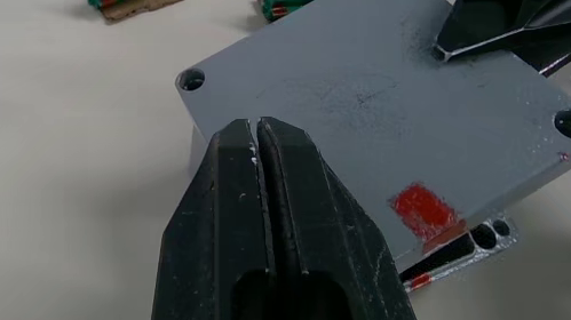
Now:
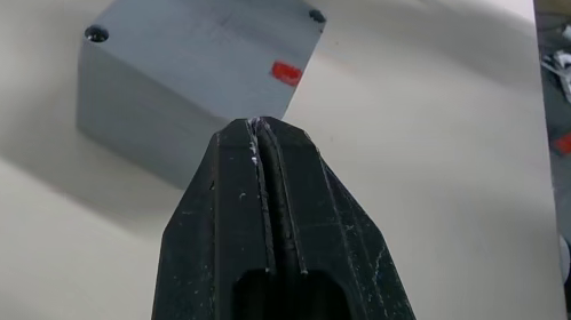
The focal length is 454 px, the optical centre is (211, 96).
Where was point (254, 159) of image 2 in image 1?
on the gripper
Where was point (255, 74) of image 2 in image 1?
hidden
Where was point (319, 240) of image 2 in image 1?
on the gripper
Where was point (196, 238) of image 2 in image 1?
on the gripper
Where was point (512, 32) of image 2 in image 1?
out of view
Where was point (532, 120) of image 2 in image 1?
out of view
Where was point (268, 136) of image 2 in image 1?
on the gripper
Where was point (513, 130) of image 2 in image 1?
out of view
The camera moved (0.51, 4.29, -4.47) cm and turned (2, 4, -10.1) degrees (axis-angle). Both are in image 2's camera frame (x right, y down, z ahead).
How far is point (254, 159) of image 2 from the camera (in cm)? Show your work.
Same point in image 1: it moves with the camera, so can't triangulate
Depth by eye ≈ 7.5 cm
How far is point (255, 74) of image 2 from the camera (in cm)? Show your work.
Same point in image 1: hidden, so can't triangulate
Depth by eye ≈ 15.6 cm
